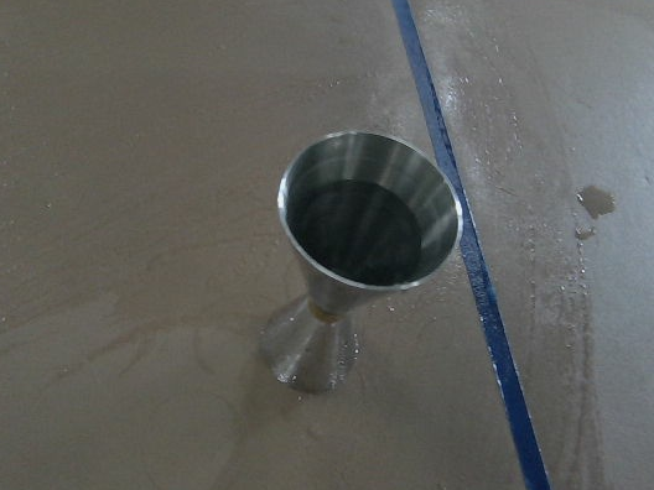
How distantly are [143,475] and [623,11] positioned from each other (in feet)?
1.333

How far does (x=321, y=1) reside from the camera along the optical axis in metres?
0.347

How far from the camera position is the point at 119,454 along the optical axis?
0.217 m

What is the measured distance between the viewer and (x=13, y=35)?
297mm

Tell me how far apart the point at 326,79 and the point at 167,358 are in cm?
17.4

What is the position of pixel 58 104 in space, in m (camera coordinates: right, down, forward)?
(-0.131, -0.068, 0.283)

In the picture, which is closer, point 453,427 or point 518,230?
point 453,427

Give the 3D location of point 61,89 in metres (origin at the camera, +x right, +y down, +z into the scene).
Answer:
(-0.131, -0.077, 0.288)

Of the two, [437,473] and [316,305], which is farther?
[437,473]

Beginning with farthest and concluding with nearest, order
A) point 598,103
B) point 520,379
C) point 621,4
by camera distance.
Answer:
point 621,4, point 598,103, point 520,379

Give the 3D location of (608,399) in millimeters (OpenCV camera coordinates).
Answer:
(130, 71, 262)

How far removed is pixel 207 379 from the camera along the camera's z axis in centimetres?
23.6

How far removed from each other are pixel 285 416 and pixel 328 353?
0.033 metres

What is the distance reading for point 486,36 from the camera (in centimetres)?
35.9

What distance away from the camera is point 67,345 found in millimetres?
232

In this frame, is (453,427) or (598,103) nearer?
(453,427)

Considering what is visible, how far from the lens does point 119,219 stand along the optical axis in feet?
0.858

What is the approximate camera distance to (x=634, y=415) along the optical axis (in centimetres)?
26.1

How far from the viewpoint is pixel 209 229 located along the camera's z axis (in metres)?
0.267

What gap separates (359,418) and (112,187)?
0.504 ft

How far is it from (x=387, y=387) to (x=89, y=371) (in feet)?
0.403

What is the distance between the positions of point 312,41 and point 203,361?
193 mm

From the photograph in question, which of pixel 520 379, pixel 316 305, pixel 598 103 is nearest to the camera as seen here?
pixel 316 305
